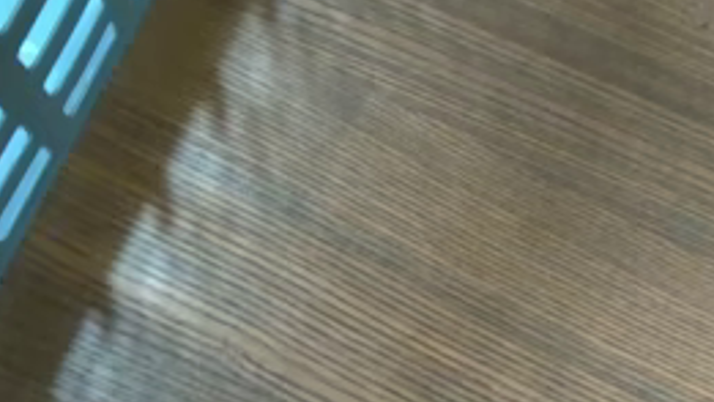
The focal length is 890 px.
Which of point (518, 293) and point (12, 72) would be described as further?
point (518, 293)

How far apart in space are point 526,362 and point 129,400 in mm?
123

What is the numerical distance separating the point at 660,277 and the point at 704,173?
0.128 feet

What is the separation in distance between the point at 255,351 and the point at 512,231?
0.295 feet

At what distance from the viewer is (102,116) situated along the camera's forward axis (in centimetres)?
29.4

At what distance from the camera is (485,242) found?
0.935 feet

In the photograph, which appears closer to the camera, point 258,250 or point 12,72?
point 12,72

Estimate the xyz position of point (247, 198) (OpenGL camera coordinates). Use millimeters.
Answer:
(-34, 0, -289)

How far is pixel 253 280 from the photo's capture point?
283 millimetres

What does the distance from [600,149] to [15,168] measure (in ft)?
0.576

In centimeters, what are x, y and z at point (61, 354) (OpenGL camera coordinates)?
(-8.9, -4.7, -27.9)

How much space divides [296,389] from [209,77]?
0.340ft

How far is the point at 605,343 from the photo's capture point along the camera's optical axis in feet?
0.912

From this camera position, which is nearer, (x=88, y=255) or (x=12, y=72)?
(x=12, y=72)

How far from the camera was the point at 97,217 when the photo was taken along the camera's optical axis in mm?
288

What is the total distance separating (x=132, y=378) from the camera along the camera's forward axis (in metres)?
0.278

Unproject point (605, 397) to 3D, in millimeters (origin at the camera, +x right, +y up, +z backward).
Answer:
(80, -63, -275)

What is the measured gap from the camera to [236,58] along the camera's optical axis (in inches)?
11.72

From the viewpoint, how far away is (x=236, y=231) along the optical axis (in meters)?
0.286

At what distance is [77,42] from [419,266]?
120mm

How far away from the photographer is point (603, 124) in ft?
0.958
